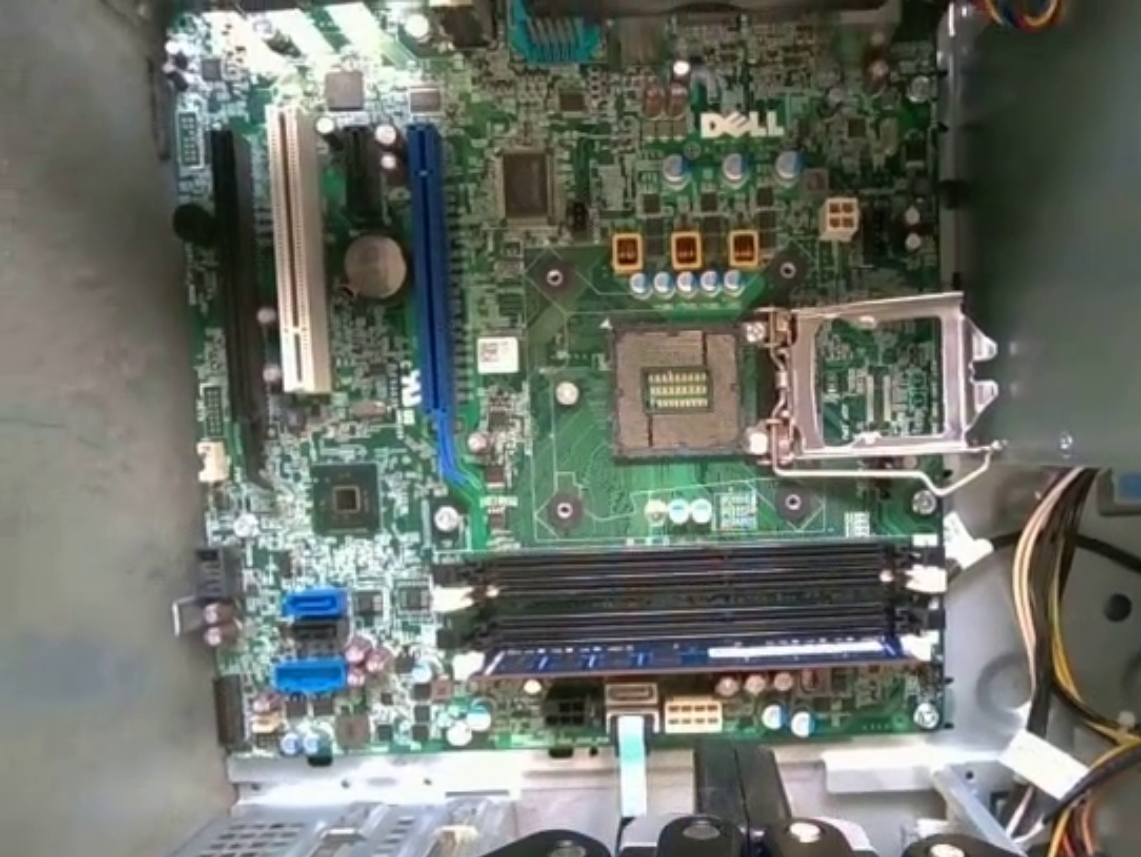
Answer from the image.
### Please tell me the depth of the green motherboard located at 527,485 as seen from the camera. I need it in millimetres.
Depth: 274 mm.

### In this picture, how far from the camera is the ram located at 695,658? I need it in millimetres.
The camera is 257 mm from the ram located at 695,658.

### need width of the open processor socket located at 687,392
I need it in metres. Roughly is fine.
0.04 m wide.

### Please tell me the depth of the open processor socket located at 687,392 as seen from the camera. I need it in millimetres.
About 271 mm.

